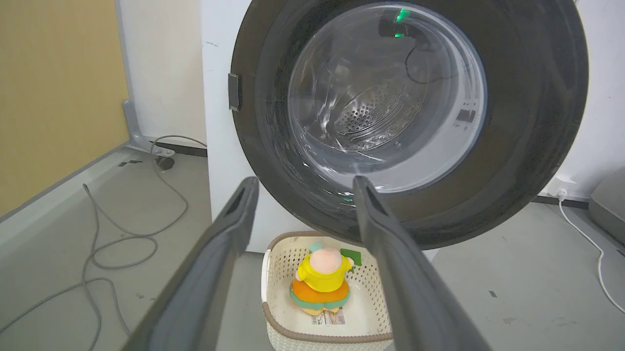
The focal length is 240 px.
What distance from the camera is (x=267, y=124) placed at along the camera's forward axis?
0.45 metres

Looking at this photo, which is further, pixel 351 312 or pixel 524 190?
pixel 351 312

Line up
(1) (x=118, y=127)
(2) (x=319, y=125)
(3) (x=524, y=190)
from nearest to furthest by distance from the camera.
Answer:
(3) (x=524, y=190) → (2) (x=319, y=125) → (1) (x=118, y=127)

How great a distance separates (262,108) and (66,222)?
2.526 feet

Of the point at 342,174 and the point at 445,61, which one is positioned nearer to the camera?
the point at 445,61

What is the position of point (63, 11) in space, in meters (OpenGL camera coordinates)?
(-0.718, 0.463, -0.638)

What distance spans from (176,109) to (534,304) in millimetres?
1453

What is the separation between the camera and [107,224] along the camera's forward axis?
2.361 ft

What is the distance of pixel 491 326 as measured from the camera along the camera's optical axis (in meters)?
0.60

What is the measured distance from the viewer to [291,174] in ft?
1.63

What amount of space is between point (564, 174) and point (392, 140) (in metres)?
1.22

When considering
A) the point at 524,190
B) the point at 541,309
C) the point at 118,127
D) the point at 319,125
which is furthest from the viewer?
the point at 118,127

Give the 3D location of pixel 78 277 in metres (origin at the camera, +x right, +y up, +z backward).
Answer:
(-0.578, -0.268, -0.566)

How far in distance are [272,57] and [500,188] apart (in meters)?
0.42

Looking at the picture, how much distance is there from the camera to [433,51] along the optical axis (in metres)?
0.41

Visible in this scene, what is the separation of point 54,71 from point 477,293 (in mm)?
1408

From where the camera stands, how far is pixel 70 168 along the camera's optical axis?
2.496 feet

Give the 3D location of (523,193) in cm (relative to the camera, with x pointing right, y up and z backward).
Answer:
(30.4, -3.4, -33.0)

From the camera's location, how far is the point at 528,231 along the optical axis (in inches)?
38.43

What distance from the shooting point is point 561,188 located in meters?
1.12

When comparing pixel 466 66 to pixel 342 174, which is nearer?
pixel 466 66

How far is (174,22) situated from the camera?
845mm

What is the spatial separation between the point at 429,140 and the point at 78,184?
3.766 ft
